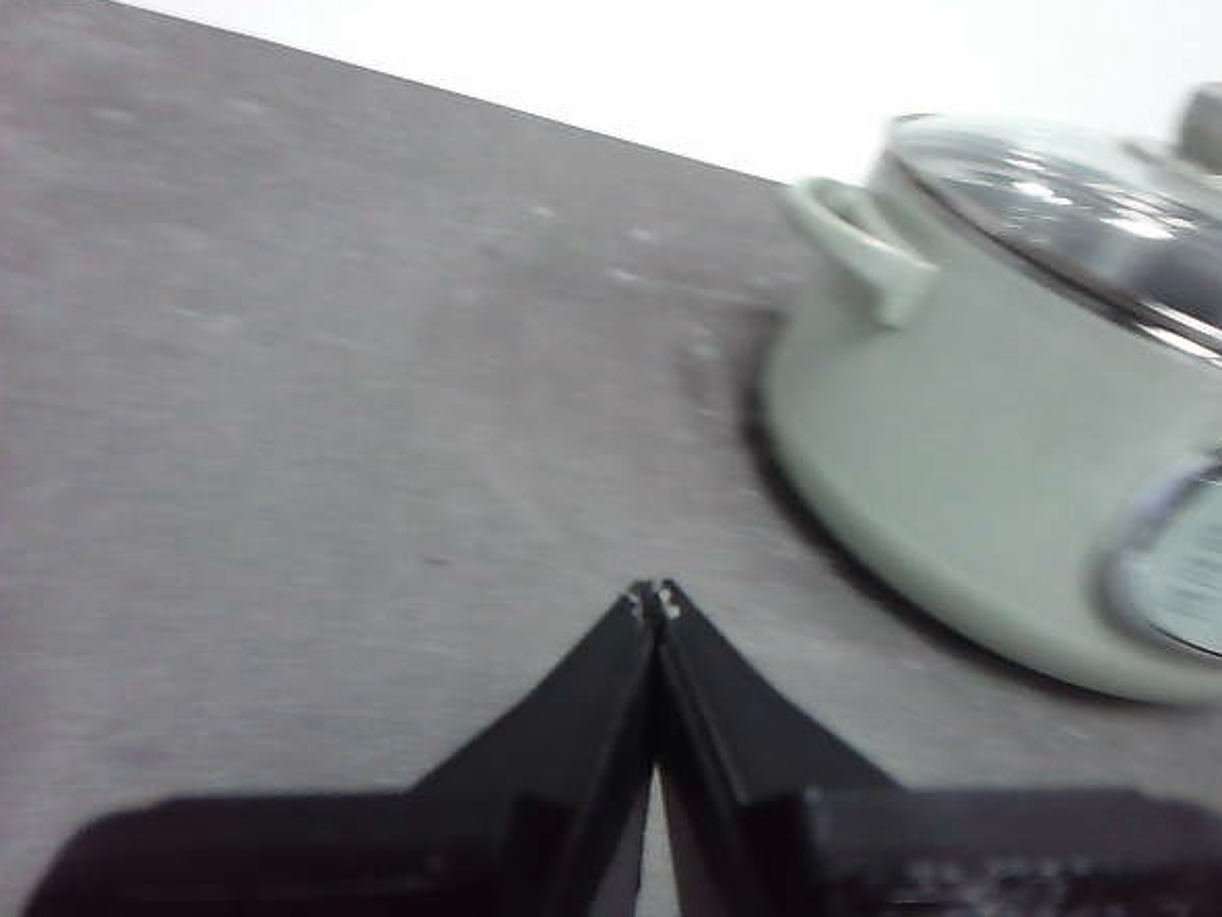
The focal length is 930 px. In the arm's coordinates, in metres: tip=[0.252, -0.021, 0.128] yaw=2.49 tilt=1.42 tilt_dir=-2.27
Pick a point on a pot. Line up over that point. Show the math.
Pot: pixel (1010, 443)
Where the gripper would land: below the picture
Gap right in the picture: about 0.128 m
Gap up in the picture: about 0.155 m
Picture right, in the arm's axes = (cos(yaw), sin(yaw)) = (cos(2.49), sin(2.49)) = (-0.795, 0.606)
Picture up, in the arm's axes = (-sin(yaw), cos(yaw)) = (-0.606, -0.795)
Move = gap right * picture right + gap up * picture up = 0.128 * (-0.795, 0.606) + 0.155 * (-0.606, -0.795) = (-0.196, -0.046) m
Goal = tip + move = (0.252, -0.021) + (-0.196, -0.046) = (0.056, -0.067) m
Distance to move = sqrt((-0.196)^2 + (-0.046)^2) = 0.201 m
Lined up to begin with (within 0.02 m)? 0.201 >= 0.02, so no
